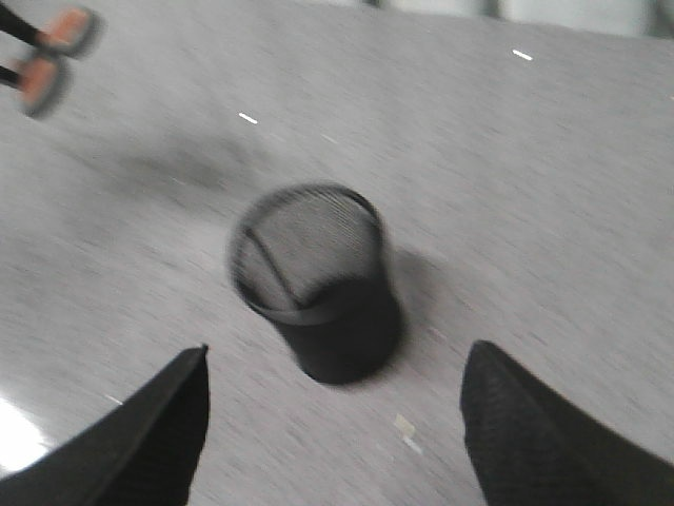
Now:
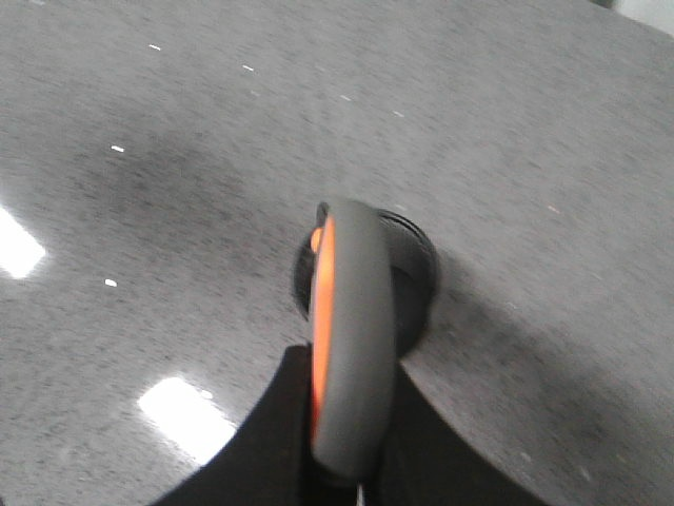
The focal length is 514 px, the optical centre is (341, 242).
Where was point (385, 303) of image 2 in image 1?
moved
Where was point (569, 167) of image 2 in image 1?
[511, 152]
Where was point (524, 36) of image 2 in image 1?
[443, 62]
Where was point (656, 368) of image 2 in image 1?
[657, 314]
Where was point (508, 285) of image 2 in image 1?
[475, 267]
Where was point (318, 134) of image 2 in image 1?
[262, 176]
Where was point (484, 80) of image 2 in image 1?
[414, 102]
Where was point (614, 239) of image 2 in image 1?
[574, 203]
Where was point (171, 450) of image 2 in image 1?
out of view
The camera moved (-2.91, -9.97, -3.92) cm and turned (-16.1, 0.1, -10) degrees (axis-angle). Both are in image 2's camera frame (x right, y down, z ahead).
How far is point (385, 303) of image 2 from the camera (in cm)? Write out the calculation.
In image 1: it moved, so can't triangulate
Depth by eye ~ 7.4 cm
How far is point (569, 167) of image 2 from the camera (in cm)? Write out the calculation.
In image 1: (511, 152)
Lens distortion: small
With the camera's turn undone = (511, 152) rotated by (16.1, -0.1, 10) degrees = (552, 27)
Disparity in y = 27 - 167 = -140 px
Pixels from centre = 27 - 242 = -215 px
Depth = (focal length * move down - pixels from centre * move ahead) / disparity = (514 * (-9.97) - (-215) * (-3.92)) / (-140) = (-5124.58 - 842.8) / (-140) = -5967.38 / (-140) = 42.6 cm
